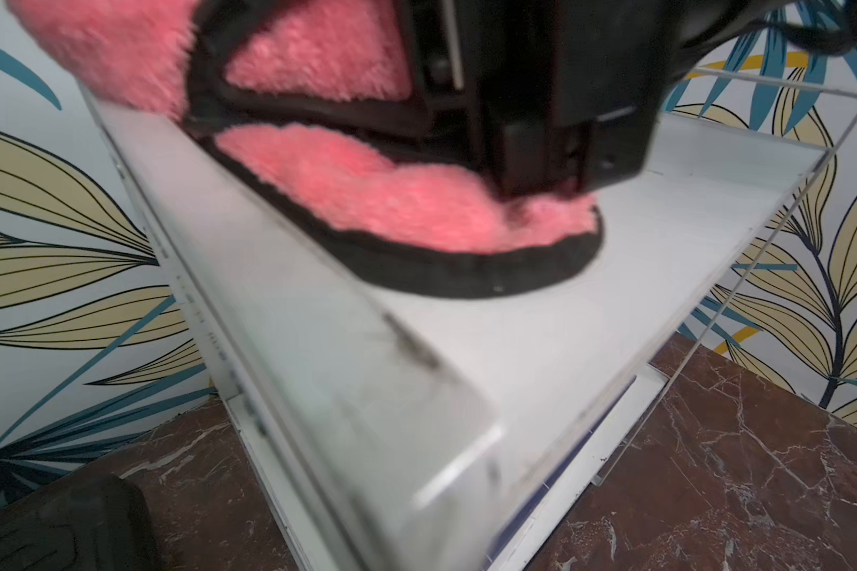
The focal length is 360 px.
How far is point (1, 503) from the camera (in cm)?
36.8
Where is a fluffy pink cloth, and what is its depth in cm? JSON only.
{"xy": [431, 206], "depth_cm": 7.1}
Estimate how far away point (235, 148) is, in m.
0.085
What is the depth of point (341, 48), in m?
0.085
